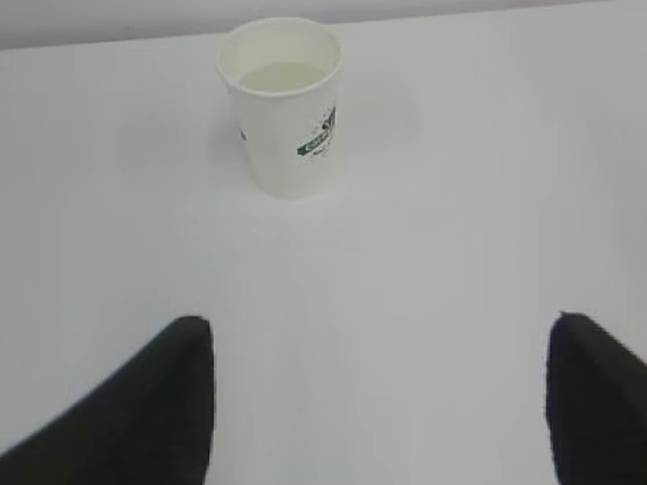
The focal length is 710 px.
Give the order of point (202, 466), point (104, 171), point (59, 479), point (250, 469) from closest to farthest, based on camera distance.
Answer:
1. point (59, 479)
2. point (202, 466)
3. point (250, 469)
4. point (104, 171)

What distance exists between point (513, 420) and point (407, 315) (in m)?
0.09

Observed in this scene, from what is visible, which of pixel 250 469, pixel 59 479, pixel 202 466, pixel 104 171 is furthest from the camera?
pixel 104 171

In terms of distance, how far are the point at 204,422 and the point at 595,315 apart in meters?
0.38

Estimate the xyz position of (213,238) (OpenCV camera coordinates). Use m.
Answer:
(-0.077, -0.003, 0.507)

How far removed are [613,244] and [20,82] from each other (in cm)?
50.6

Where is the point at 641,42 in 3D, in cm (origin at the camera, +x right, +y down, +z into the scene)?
(29.3, -18.4, 62.9)

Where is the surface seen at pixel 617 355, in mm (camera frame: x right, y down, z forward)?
(42, 16, 101)

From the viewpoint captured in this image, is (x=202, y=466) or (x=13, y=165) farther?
(x=13, y=165)

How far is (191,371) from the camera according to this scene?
0.11 m

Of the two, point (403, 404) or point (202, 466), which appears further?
point (403, 404)

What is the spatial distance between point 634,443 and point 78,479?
0.06 meters

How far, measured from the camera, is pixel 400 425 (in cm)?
41.1

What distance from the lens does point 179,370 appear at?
0.10 metres

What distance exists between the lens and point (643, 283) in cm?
46.2

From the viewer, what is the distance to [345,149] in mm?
560

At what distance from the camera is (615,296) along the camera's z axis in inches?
17.98

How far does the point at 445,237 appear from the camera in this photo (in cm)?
49.7

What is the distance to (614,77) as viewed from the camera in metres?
0.60

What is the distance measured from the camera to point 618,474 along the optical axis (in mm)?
92

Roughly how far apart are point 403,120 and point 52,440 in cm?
51.8

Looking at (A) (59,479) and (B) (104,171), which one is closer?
(A) (59,479)

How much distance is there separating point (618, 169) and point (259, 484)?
345 millimetres
